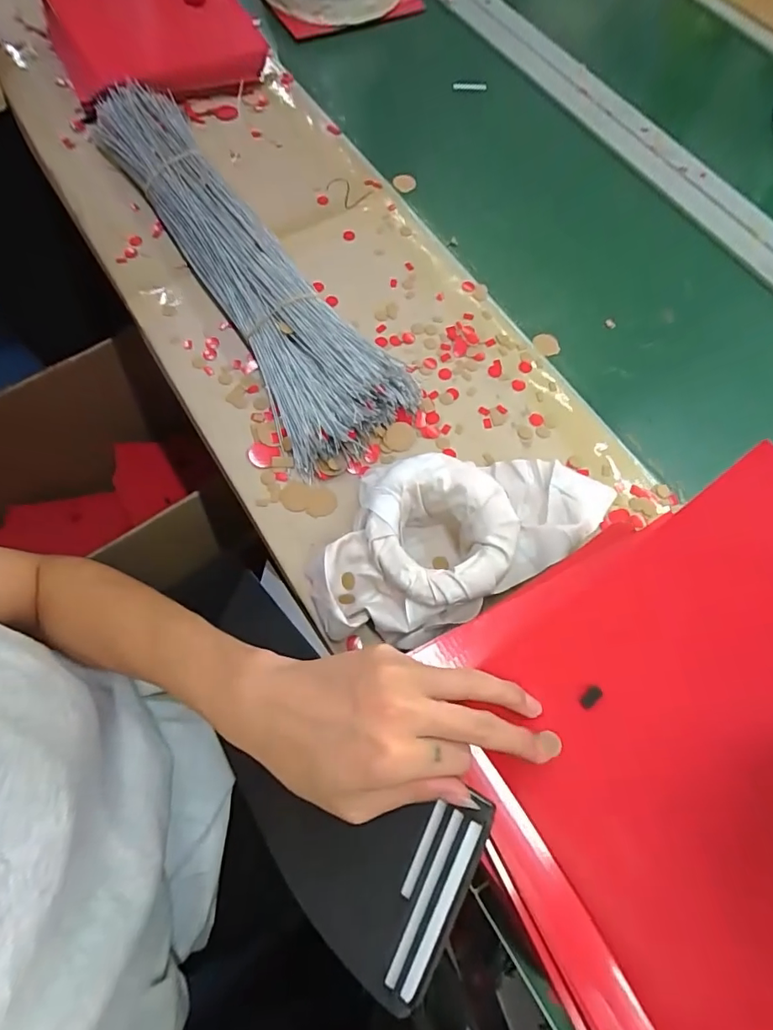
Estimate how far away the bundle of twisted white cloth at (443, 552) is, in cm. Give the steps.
Opposite edges: (329, 639), (583, 474)
True size ≈ 25.1 cm
Size in pixels = √((583 − 329)² + (639 − 474)²) = 303 px
Focal length ≈ 500 px
Distance = focal length × true size ÷ size in pixels = 500 × 25.1 ÷ 303 = 41.4 cm
